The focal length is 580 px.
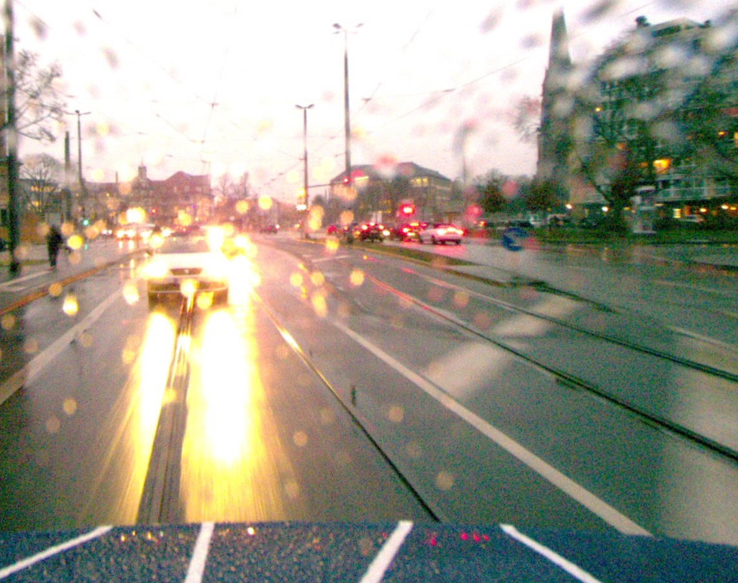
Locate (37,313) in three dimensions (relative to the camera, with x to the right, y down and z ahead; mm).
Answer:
(-6799, 521, 10857)

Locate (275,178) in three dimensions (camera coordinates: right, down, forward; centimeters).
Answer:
(-875, -1037, 5279)

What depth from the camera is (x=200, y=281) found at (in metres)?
11.6

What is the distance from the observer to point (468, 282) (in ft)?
52.7

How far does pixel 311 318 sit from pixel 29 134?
2088 cm

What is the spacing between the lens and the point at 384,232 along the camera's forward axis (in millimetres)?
45572

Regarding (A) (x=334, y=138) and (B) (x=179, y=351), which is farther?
(A) (x=334, y=138)

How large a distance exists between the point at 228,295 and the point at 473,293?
5304 mm

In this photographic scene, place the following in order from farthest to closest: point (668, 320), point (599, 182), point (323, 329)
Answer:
point (599, 182) → point (668, 320) → point (323, 329)

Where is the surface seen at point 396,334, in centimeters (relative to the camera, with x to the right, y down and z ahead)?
(28, 59, 897)

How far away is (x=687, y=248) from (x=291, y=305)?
92.8 feet

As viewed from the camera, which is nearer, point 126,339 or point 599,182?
point 126,339

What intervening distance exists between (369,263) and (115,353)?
1569 centimetres

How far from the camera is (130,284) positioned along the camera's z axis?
52.1ft

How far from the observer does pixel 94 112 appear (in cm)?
5526

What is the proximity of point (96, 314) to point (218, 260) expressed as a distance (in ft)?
9.68

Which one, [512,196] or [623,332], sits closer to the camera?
[623,332]

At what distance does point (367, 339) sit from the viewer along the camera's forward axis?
8.56 m

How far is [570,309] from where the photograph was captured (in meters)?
11.9

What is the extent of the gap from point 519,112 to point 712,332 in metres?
68.6

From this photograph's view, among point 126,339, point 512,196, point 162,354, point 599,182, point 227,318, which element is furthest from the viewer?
point 599,182

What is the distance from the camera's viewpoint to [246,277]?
17.6m

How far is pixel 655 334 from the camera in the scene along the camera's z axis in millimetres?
9487
